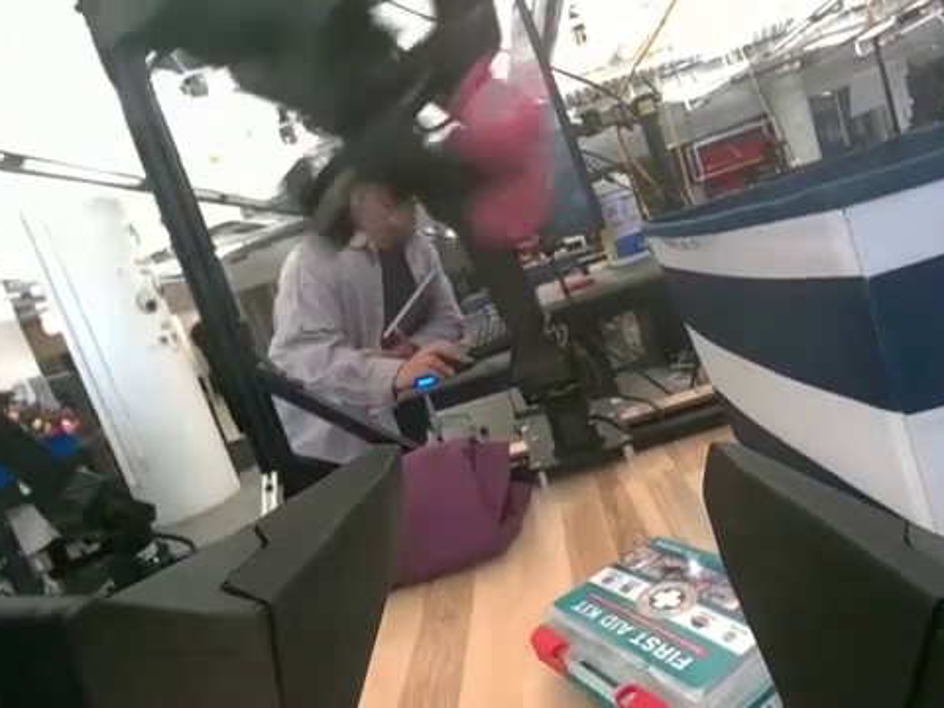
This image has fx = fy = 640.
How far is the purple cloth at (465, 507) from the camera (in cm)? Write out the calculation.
True size ≈ 13.8 cm
Endpoints: (461, 569), (470, 442)
Apparent size = √((470 − 461)² + (569 − 442)²) = 127 px
Distance from the camera = focal length × true size / apparent size = 640 × 13.8 / 127 = 69.5 cm
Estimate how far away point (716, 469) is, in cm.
10.3
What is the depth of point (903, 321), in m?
0.263
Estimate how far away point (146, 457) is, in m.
3.770
